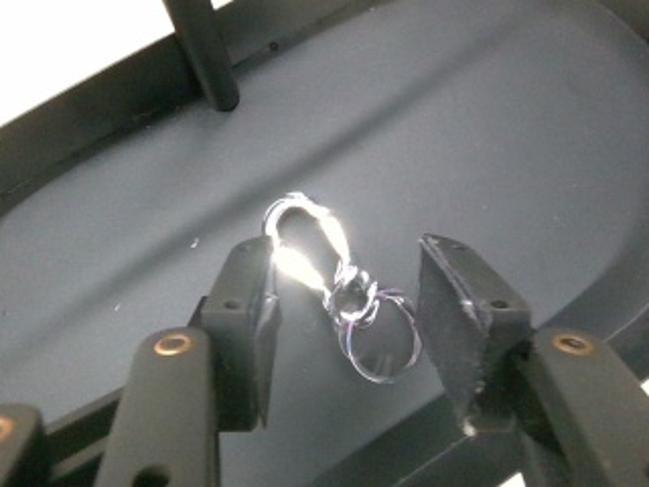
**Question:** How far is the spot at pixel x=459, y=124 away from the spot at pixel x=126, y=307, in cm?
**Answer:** ~13.3 centimetres

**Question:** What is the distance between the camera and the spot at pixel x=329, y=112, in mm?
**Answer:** ~160 millimetres

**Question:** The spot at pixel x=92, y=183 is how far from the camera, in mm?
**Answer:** ~150 millimetres

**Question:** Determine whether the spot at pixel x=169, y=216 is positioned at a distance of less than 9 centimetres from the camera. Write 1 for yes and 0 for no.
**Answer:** 0

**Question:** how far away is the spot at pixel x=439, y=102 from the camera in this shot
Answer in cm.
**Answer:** ~16.3 centimetres

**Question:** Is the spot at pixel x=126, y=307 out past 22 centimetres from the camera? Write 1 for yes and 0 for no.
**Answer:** 0

